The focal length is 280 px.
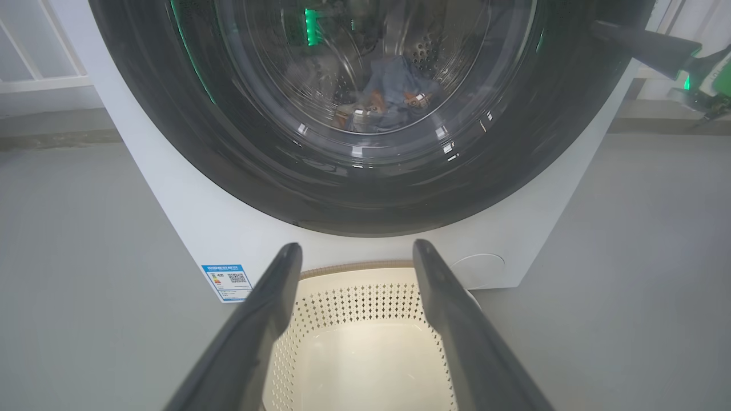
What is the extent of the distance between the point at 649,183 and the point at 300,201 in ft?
3.575

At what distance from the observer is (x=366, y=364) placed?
45.4 cm

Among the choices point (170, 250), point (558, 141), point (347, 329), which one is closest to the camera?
point (558, 141)

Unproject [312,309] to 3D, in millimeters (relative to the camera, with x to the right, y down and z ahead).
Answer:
(-89, 185, 467)

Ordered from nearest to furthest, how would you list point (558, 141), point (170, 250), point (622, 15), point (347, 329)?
point (622, 15)
point (558, 141)
point (347, 329)
point (170, 250)

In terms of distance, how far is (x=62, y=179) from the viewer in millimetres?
789

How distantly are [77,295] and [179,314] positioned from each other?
239 mm

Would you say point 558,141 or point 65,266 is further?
point 65,266

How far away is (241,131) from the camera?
0.997 ft

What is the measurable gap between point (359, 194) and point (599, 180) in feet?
2.969

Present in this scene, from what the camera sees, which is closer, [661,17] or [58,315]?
[661,17]

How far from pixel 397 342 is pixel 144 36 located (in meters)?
0.522

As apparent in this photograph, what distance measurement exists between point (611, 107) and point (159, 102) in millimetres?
477

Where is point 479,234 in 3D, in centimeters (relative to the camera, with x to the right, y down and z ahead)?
(17.5, 5.5, 42.9)

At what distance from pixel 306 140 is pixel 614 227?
2.584 ft

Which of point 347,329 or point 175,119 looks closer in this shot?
point 175,119

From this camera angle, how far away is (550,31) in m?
0.246

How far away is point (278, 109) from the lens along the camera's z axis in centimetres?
32.0

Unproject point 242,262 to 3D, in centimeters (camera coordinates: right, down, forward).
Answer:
(-20.3, 10.5, 45.7)

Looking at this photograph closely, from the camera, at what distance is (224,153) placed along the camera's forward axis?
0.304 meters

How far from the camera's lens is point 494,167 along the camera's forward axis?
31.7 centimetres

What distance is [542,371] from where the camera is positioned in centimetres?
42.6

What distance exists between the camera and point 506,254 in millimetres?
460
